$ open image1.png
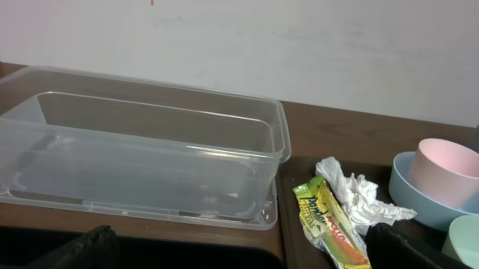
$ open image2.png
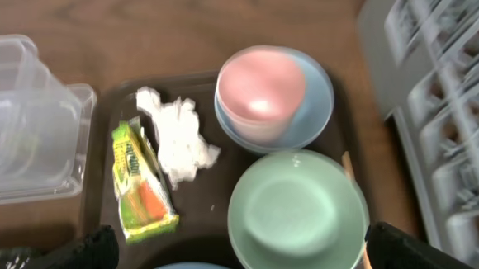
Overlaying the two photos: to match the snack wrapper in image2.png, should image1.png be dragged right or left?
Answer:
left
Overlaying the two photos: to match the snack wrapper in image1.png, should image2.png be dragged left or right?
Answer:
right
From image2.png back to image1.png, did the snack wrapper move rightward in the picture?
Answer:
yes
